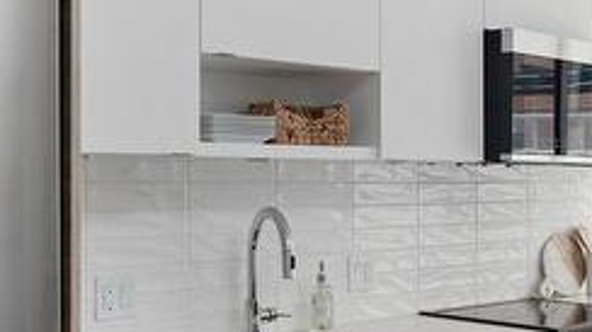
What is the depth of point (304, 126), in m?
3.031
